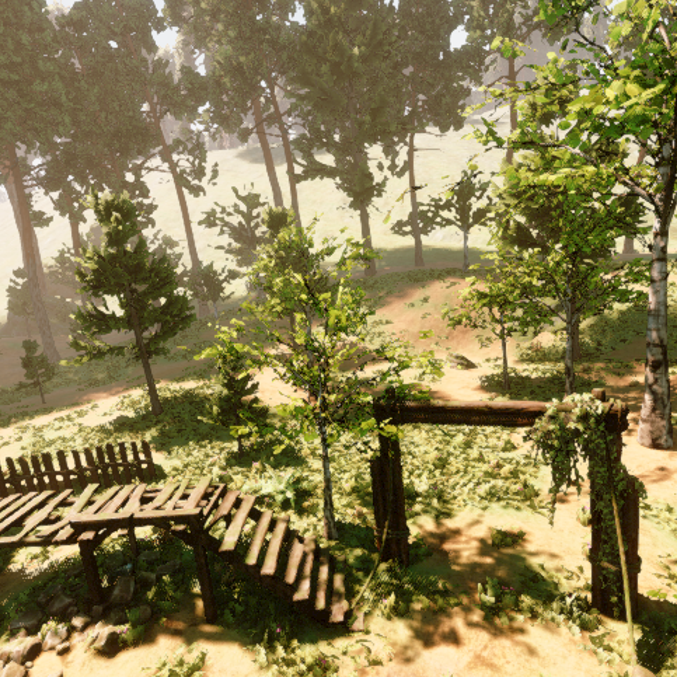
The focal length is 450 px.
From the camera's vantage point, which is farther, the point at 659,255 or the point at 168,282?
the point at 168,282

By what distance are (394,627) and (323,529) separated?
2784mm

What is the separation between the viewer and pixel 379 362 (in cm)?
2490

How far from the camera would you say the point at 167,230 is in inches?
2612

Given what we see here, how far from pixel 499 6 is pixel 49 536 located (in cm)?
4656

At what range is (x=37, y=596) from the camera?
817 centimetres

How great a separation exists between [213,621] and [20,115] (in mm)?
35375

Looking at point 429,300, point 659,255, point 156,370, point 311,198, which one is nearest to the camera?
point 659,255

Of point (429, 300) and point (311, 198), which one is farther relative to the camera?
point (311, 198)

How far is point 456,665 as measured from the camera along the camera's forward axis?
6686mm

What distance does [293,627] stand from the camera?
7.35m

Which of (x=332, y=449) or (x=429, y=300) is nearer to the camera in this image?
(x=332, y=449)

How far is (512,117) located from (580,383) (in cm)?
2995

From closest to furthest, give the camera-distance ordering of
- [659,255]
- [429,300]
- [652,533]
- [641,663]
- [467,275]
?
1. [641,663]
2. [652,533]
3. [659,255]
4. [429,300]
5. [467,275]

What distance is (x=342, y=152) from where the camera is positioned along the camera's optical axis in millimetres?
41048

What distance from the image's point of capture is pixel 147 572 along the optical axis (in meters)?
8.30

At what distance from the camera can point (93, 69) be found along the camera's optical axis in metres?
33.6

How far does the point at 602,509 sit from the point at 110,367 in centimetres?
3107

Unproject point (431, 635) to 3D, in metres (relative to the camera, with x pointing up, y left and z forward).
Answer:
(-4.92, -1.51, 7.25)

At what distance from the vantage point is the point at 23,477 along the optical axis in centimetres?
1294

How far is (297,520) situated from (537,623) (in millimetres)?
5052

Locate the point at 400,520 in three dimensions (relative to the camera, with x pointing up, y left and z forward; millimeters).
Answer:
(-3555, -1172, 8614)

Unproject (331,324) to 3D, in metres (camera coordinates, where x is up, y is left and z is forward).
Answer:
(0.23, 0.15, 7.96)
